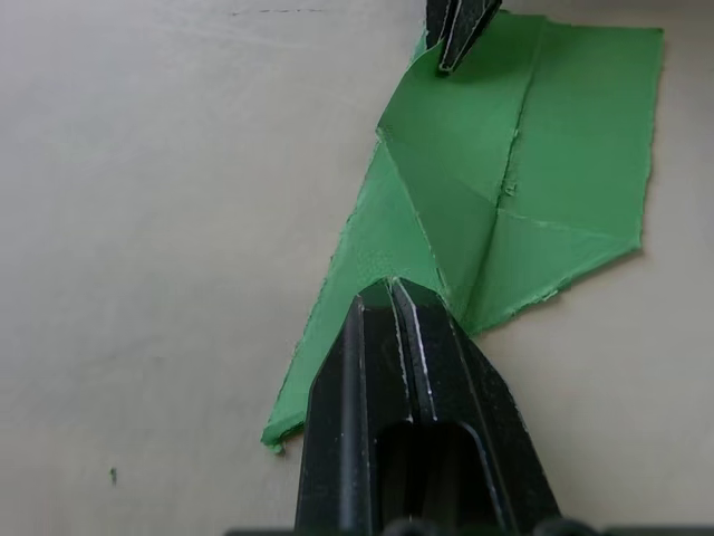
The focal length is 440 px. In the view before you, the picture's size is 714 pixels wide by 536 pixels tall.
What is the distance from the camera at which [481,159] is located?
124mm

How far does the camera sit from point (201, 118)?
13.8 centimetres

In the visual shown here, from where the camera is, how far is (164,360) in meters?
0.10

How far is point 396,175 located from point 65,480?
104 millimetres

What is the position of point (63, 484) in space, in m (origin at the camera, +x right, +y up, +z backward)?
(-0.063, -0.046, -0.092)

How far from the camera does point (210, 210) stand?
12.3 centimetres

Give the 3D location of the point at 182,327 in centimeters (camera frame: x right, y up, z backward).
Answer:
(-4.3, -1.5, -10.8)

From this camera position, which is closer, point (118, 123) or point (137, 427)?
point (137, 427)

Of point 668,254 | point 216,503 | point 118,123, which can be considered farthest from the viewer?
point 118,123

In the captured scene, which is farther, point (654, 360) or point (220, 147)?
point (220, 147)

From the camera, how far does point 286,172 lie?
127 millimetres

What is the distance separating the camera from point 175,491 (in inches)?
3.56

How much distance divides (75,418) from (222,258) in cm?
5.0

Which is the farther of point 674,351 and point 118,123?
point 118,123

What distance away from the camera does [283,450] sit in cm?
9.3

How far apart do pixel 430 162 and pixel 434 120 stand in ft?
0.06

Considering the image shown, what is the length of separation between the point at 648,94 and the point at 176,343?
0.15 meters

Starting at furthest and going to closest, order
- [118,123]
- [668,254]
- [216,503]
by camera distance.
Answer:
[118,123] > [668,254] > [216,503]

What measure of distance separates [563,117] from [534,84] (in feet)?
0.05

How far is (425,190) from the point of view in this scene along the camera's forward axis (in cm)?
11.6

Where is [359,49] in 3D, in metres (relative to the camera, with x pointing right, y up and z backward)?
(0.001, 0.072, -0.147)

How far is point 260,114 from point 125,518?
11.1 cm

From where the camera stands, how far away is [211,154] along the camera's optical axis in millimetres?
131
